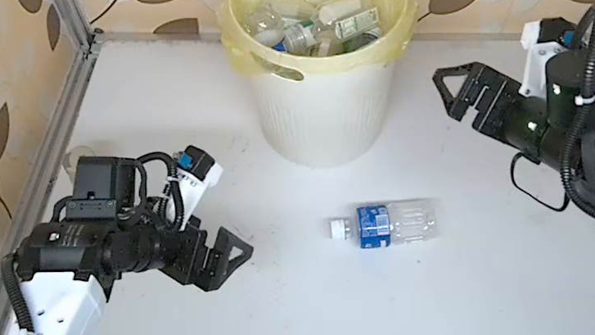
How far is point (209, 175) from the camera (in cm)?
70.9
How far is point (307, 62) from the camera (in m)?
0.80
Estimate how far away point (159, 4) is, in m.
1.20
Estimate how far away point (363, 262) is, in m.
0.92
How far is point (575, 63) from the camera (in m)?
0.55
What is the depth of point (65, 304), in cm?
49.4
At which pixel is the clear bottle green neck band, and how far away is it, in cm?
(365, 24), 95.7 cm
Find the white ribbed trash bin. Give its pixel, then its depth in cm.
(324, 119), 91.9 cm
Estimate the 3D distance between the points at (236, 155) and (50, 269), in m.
0.55
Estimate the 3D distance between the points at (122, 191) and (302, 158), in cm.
44.4
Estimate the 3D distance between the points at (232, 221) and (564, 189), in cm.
57.5
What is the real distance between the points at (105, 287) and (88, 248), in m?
0.04
